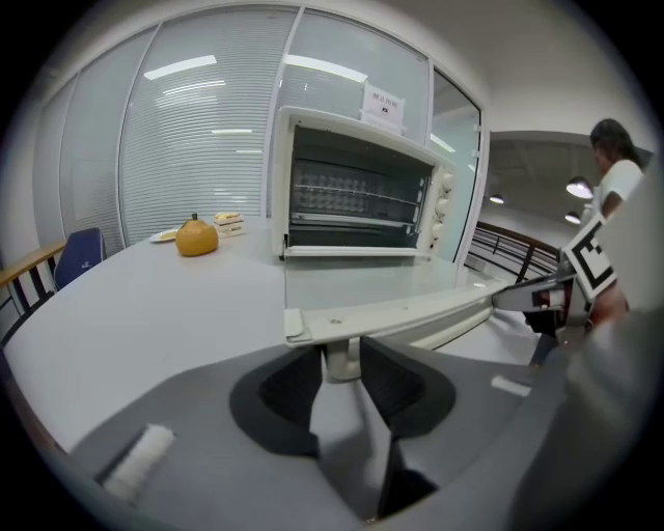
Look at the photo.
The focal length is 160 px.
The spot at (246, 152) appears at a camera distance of 26 in.
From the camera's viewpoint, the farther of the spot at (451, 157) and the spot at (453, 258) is the spot at (453, 258).
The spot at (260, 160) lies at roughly 28 in from the camera.
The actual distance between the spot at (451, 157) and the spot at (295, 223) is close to 75 in.
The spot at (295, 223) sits 12 in from the camera.
